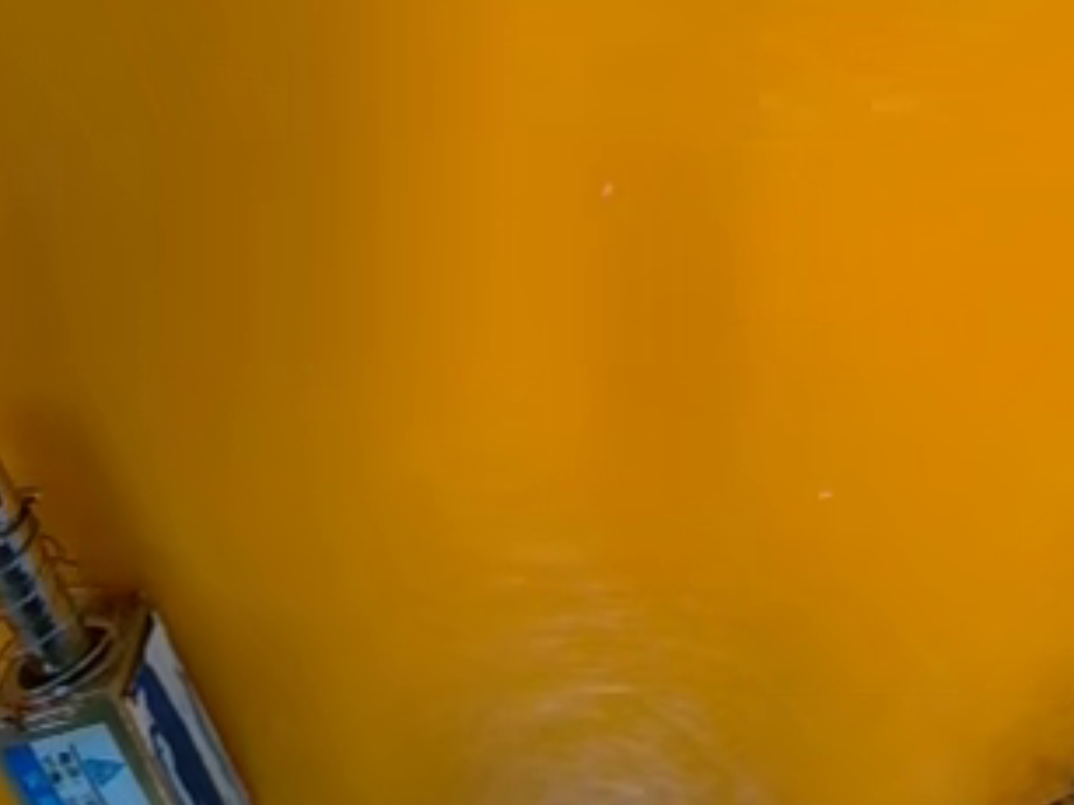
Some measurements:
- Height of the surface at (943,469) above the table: 0.0 cm
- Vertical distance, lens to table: 10.7 cm
